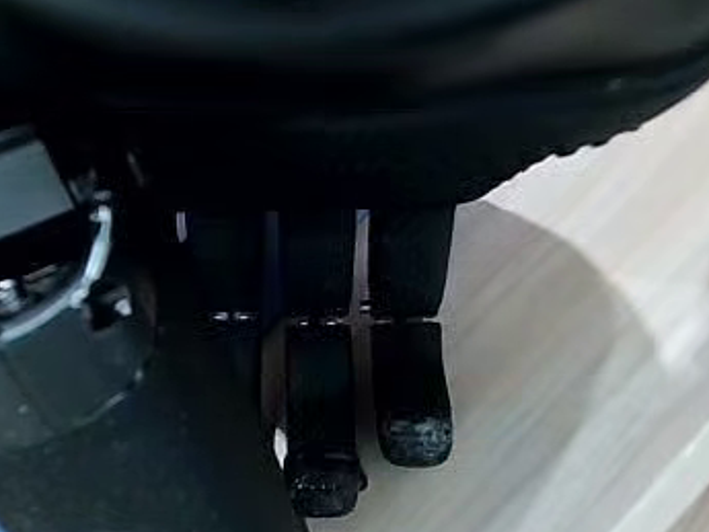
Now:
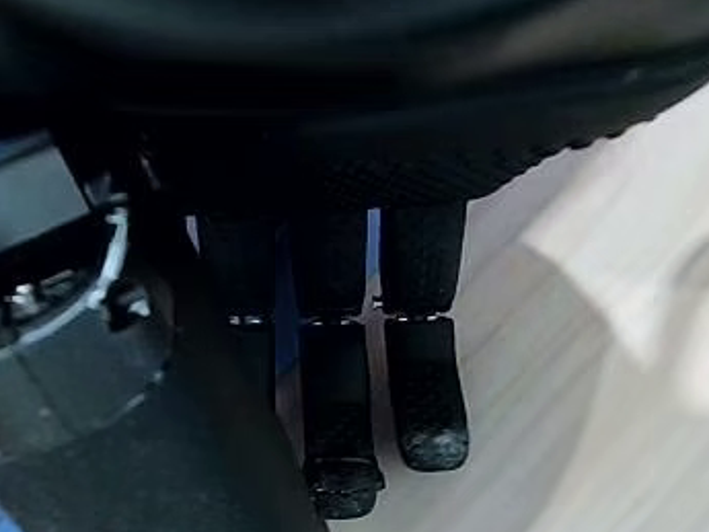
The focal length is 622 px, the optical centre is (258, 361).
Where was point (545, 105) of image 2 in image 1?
on the gripper
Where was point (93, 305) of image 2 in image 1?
moved
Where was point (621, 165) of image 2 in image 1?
hidden
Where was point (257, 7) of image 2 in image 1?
on the gripper
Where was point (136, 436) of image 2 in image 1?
on the gripper
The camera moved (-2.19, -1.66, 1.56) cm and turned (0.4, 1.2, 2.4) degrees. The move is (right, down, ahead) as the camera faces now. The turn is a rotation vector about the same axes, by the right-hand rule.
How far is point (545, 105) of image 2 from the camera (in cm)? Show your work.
Same point in image 1: it moves with the camera, so can't triangulate
Depth ≈ 6.0 cm
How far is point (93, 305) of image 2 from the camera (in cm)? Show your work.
Same point in image 1: it moved, so can't triangulate
Depth ≈ 5.5 cm
